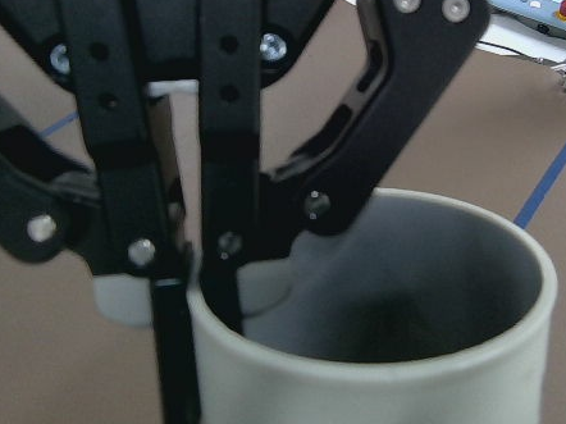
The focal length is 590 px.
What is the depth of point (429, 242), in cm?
16.1
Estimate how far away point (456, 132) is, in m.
0.537
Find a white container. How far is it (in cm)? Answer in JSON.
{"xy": [434, 290], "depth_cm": 16.3}
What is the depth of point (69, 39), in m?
0.106
